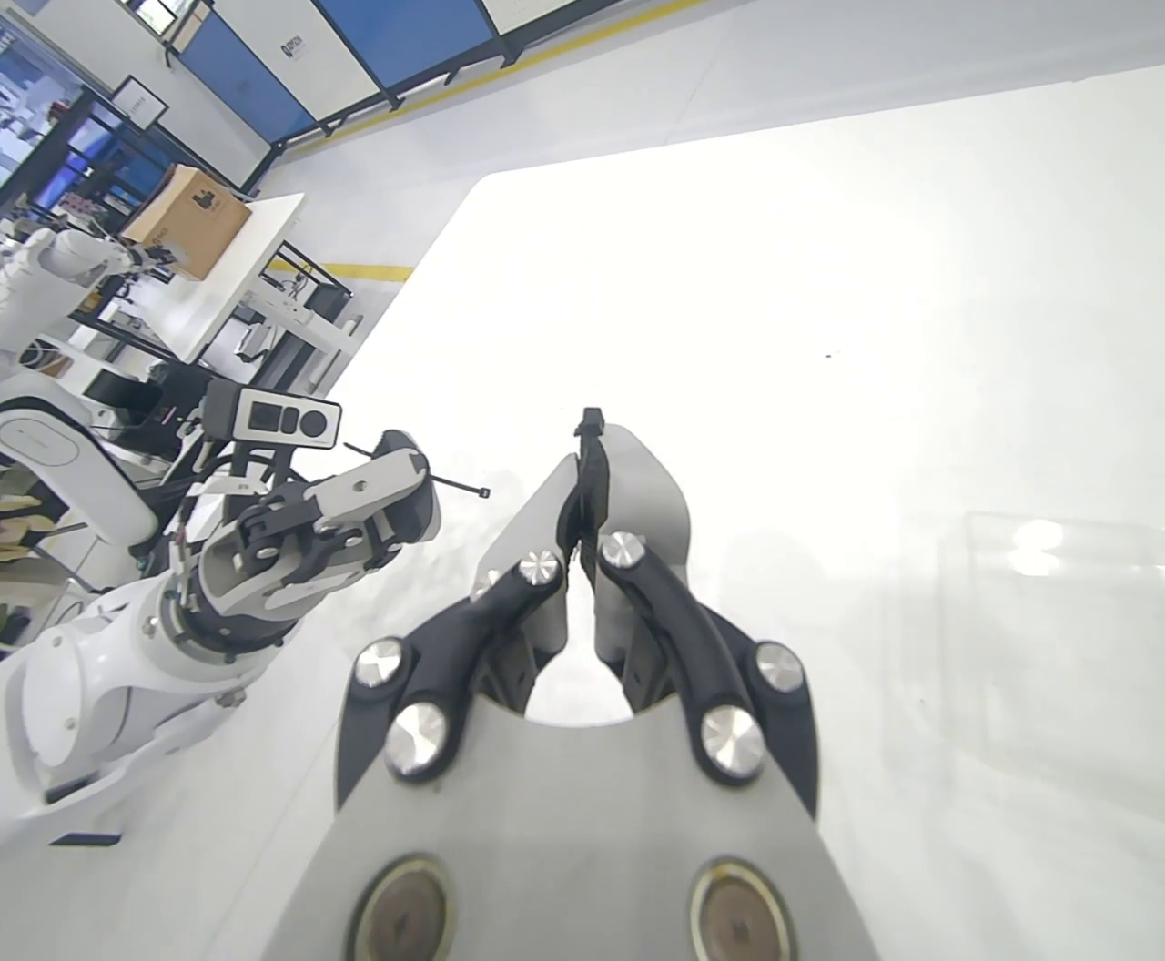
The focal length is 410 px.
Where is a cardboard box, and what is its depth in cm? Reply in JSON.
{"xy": [186, 218], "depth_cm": 128.5}
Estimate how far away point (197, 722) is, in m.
0.261
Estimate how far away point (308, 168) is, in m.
3.366
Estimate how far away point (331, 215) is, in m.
2.766
